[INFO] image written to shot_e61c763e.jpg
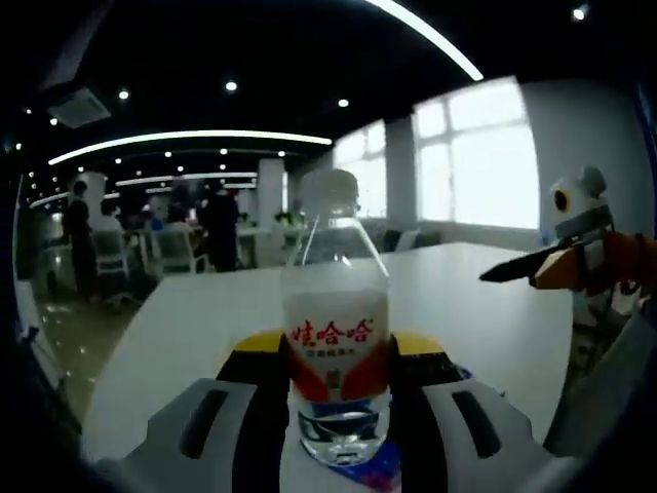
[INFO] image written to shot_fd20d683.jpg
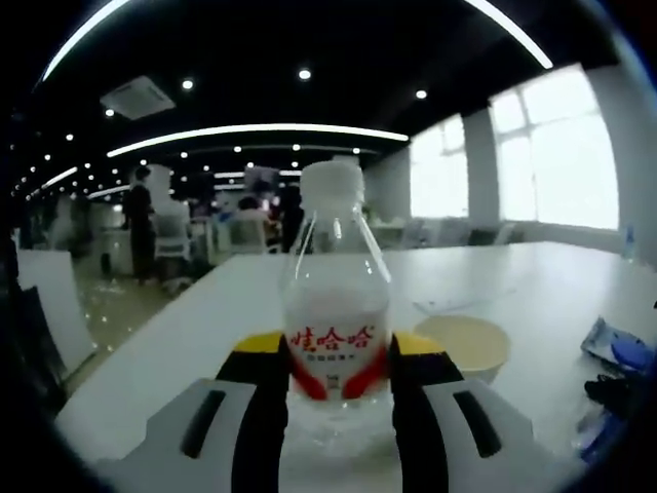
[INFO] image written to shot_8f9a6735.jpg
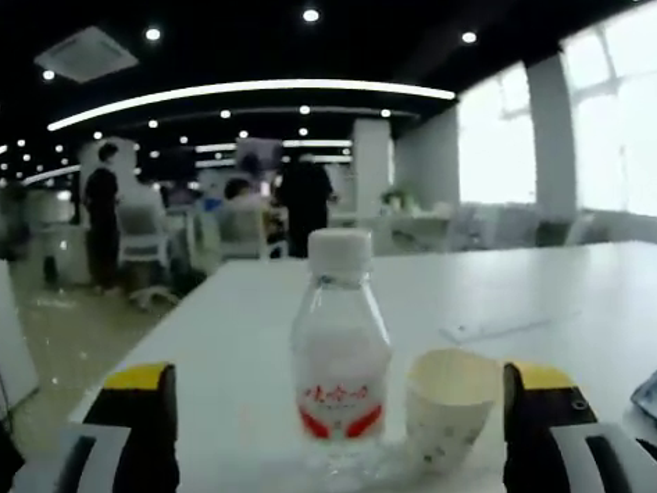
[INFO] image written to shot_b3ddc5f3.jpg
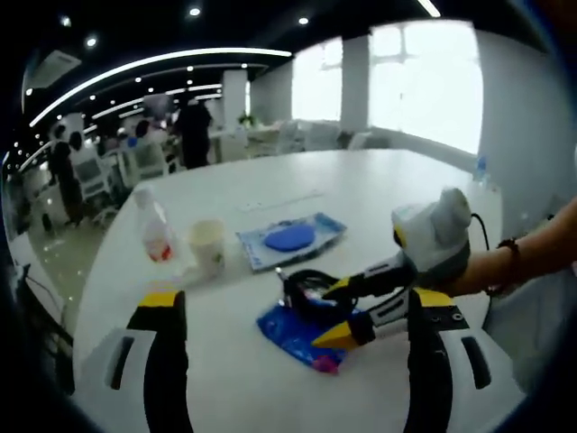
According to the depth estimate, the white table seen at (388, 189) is 2 feet from the camera.
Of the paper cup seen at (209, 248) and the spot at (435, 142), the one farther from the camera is the spot at (435, 142).
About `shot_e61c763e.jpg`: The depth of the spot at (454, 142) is 7 feet.
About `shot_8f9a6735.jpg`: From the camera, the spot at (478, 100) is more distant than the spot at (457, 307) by 10 feet.
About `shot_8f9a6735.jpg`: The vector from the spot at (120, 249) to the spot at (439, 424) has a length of 9 feet.
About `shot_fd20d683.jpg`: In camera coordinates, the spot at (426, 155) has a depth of 13 feet.
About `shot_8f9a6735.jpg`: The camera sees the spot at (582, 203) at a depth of 7 feet.
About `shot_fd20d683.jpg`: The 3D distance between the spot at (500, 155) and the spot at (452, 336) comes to 10 feet.
